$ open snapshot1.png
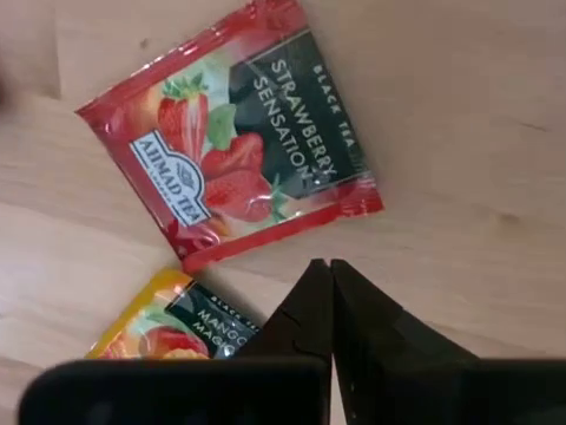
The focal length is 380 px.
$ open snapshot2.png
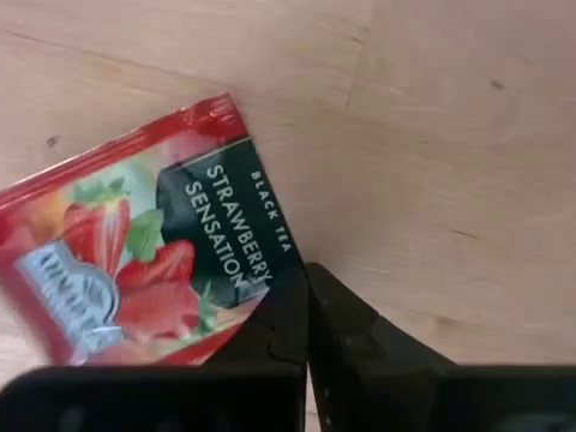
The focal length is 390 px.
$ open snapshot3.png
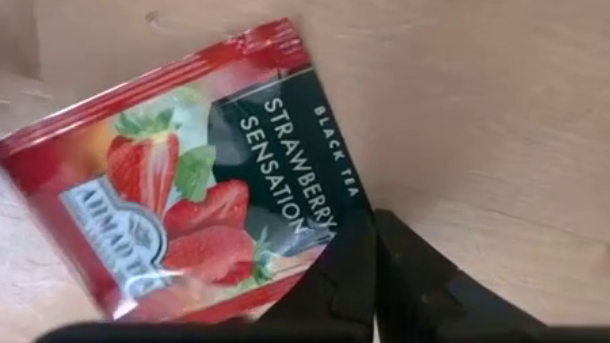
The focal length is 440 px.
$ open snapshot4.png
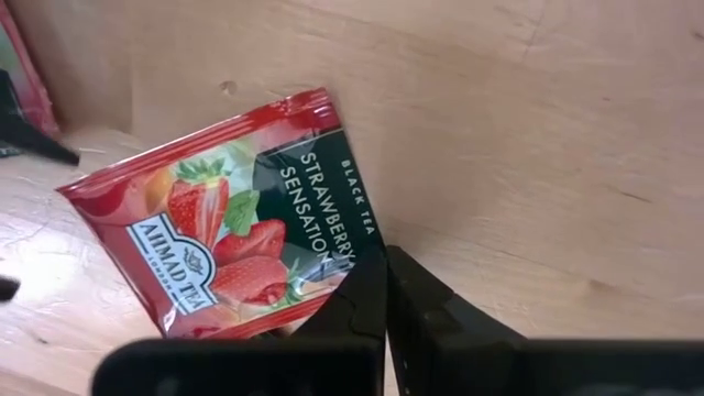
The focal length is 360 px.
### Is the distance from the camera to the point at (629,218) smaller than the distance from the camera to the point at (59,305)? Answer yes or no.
Yes.

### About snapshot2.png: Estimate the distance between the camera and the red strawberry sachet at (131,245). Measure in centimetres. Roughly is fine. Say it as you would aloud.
Ten centimetres.

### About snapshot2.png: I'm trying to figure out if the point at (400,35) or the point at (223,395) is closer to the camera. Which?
The point at (223,395).

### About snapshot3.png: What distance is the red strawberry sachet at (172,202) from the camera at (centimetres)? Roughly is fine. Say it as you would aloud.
Ten centimetres.

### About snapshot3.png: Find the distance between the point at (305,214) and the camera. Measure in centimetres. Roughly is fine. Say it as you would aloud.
Ten centimetres.

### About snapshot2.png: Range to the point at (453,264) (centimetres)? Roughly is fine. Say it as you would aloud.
Ten centimetres.

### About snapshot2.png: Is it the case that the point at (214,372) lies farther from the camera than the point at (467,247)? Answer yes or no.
No.

